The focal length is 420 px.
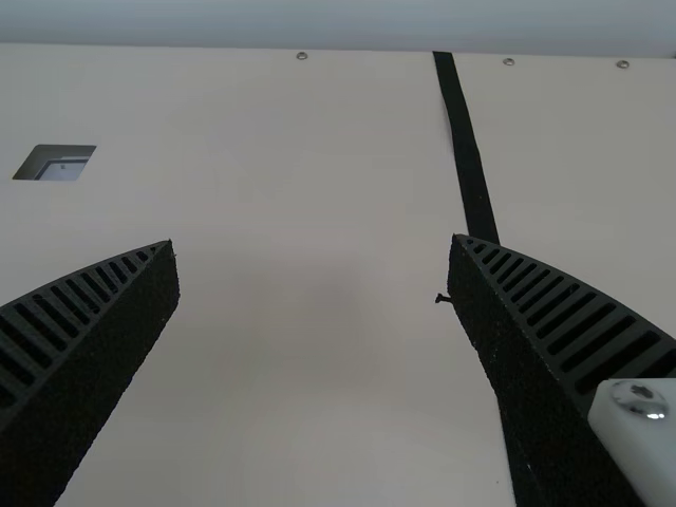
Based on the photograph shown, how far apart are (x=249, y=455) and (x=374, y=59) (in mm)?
445

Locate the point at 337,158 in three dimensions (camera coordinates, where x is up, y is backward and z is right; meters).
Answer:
(0.088, -0.390, -0.001)

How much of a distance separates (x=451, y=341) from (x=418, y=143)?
20.8 centimetres

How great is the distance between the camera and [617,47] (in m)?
0.537

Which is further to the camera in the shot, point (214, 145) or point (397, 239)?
point (214, 145)

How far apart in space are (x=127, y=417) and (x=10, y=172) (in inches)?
10.91

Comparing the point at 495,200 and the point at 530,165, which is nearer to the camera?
the point at 495,200

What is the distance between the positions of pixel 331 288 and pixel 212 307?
3.36 inches

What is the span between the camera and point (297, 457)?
0.237m

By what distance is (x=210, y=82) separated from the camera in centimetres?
46.3

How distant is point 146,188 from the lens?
1.198 ft

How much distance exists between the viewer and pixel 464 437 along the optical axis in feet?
0.806

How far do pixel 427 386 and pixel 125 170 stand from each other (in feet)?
1.051

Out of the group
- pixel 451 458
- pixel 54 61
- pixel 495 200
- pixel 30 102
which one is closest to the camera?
pixel 451 458

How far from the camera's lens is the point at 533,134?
0.417 metres

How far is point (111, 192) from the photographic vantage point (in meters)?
0.362

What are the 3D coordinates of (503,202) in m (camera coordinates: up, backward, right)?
(0.044, -0.360, 0.143)

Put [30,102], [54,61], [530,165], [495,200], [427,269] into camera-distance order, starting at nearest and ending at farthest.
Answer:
[427,269] → [495,200] → [530,165] → [30,102] → [54,61]

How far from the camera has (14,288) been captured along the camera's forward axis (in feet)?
0.998

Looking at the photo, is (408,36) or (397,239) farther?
(408,36)

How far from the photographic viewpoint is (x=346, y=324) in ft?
0.947

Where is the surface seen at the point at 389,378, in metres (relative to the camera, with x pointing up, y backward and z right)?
(-0.081, -0.267, 0.032)

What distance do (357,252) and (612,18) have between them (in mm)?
479
